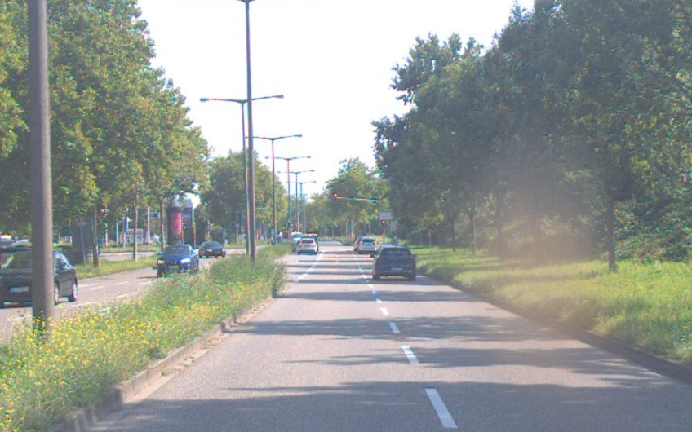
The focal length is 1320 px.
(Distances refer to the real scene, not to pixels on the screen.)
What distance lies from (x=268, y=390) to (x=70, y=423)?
386cm

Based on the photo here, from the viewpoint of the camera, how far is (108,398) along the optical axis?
1163 cm

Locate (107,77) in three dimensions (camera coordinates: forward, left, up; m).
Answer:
(62.91, 11.29, 6.24)

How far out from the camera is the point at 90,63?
61.7 m

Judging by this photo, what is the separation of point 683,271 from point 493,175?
1861 centimetres

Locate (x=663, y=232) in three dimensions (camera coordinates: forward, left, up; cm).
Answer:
(4975, -1209, -60)

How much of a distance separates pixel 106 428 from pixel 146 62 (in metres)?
56.6

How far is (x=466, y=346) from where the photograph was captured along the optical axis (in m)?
19.8

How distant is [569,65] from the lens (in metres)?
25.4

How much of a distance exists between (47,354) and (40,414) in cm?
152

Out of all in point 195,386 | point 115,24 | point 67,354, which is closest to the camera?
point 67,354

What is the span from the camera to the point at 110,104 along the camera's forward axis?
64223 millimetres

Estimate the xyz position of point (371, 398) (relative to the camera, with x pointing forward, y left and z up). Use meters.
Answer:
(13.02, -0.26, -1.73)

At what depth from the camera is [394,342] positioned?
20316 millimetres

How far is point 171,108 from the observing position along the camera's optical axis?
80.5 m

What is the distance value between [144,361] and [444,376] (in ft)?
11.7

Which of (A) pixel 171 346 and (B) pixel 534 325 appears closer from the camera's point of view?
(A) pixel 171 346

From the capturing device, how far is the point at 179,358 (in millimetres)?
16827

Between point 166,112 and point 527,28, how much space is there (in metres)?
41.9

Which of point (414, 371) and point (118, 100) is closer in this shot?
point (414, 371)

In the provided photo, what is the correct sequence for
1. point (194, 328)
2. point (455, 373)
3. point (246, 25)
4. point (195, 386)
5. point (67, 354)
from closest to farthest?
point (67, 354) → point (195, 386) → point (455, 373) → point (194, 328) → point (246, 25)

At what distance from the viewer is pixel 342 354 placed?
18.0m

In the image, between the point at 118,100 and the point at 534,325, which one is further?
the point at 118,100
